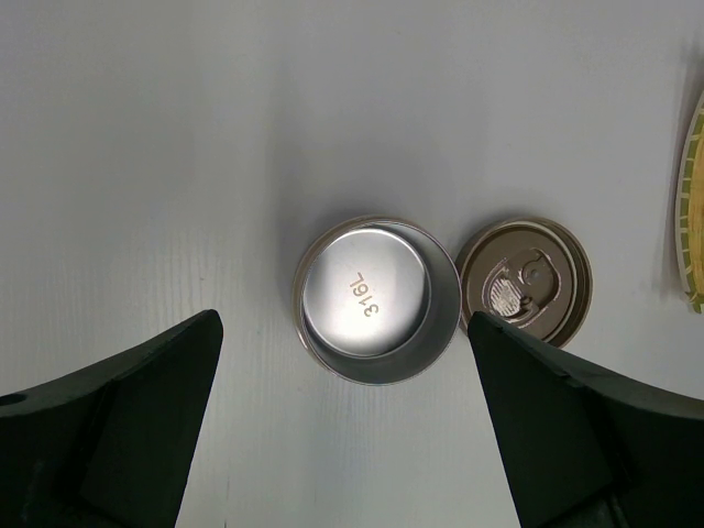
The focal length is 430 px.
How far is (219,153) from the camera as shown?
303 millimetres

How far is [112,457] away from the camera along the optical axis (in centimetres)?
8.2

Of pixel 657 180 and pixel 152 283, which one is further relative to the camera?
pixel 657 180

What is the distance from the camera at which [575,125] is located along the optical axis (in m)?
0.350

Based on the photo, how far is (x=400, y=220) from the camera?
28.8 centimetres

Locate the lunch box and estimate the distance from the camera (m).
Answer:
(377, 298), 0.326 m

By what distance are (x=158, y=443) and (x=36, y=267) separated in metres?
0.255

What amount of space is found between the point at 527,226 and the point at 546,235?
0.058 ft

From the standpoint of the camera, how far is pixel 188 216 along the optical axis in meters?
0.303

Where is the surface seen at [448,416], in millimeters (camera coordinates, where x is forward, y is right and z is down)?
(351, 78, 122)

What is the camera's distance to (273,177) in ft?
1.020

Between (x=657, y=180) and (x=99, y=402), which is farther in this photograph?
(x=657, y=180)

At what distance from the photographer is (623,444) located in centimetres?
6.8

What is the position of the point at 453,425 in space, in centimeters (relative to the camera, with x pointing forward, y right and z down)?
(35.3, 8.3, 13.0)

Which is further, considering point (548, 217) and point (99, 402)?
point (548, 217)

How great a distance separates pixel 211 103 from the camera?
300 mm

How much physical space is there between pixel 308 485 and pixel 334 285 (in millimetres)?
160

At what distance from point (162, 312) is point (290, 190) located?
127 millimetres
